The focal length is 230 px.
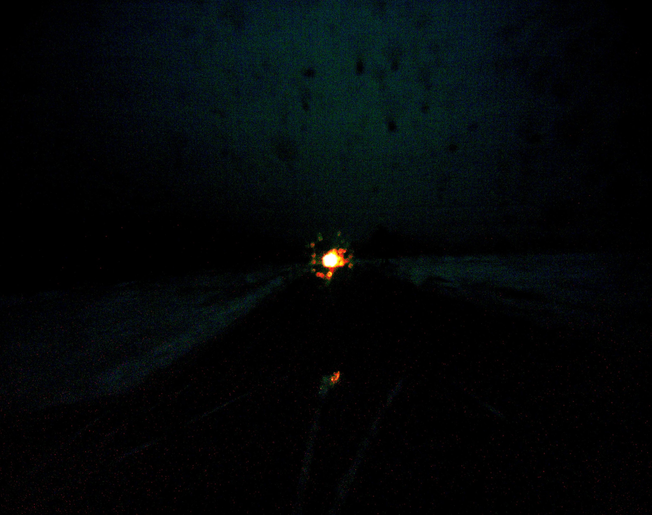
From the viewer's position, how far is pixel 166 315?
9.48 metres

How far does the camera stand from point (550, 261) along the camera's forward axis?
24115 millimetres

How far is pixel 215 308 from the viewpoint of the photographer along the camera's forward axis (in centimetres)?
1021

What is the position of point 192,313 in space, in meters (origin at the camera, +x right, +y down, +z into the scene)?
(-5.64, 2.25, 9.57)

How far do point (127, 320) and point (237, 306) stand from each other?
12.8 ft

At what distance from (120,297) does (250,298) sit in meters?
13.5

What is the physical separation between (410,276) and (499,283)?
25.1 ft

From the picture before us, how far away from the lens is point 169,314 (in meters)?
9.55

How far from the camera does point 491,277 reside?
15641 millimetres

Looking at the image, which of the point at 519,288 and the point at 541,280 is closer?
the point at 519,288

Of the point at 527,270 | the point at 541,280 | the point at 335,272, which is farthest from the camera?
the point at 335,272

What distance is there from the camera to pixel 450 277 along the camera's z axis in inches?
668

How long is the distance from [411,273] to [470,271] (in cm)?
496

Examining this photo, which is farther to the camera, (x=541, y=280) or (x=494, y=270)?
(x=494, y=270)

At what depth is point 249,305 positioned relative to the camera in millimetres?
9836

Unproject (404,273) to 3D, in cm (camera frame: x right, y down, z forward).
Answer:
(786, 137, 2339)

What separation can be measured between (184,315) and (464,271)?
70.6 feet

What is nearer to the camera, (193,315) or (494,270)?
(193,315)

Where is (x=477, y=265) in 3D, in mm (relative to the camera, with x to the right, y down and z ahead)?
(17413, 645, 26593)

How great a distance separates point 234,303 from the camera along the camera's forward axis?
10.9m

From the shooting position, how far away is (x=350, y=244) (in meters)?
61.5

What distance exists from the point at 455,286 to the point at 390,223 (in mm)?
17986

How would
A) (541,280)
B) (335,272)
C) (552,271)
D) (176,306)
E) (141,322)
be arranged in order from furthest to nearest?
(335,272)
(552,271)
(541,280)
(176,306)
(141,322)
